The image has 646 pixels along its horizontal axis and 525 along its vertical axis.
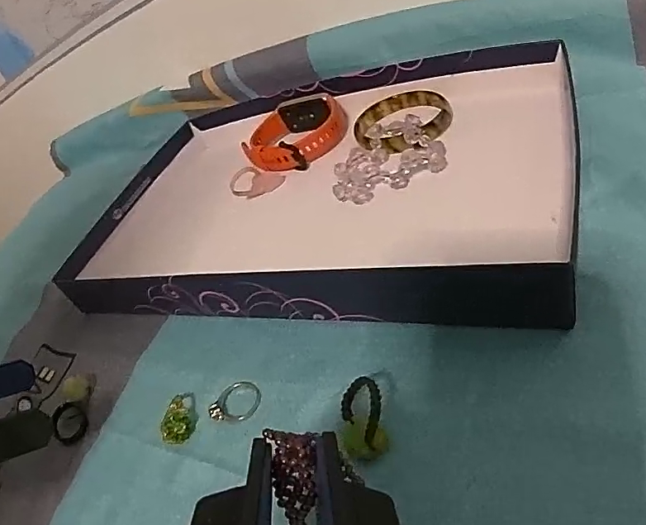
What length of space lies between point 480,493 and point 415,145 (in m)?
0.199

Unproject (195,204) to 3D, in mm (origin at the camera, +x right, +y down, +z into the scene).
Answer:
(-89, -42, 349)

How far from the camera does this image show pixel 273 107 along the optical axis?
36.9 cm

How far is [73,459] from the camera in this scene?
0.703 ft

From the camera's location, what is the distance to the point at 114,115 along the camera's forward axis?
1.801 feet

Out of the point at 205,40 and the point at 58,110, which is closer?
the point at 205,40

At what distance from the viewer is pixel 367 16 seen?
37.8 centimetres

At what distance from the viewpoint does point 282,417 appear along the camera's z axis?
0.611 feet

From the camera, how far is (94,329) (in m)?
0.292

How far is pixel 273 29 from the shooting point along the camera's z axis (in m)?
0.419

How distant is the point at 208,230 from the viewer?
31.3 centimetres

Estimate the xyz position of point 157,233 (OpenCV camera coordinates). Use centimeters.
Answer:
(-11.4, -2.2, 33.9)

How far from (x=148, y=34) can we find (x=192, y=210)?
253 mm

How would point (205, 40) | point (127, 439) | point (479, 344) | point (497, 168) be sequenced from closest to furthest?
point (479, 344) → point (127, 439) → point (497, 168) → point (205, 40)

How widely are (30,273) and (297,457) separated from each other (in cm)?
40.0

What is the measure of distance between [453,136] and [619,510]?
21.5 centimetres

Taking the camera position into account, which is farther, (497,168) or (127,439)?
(497,168)
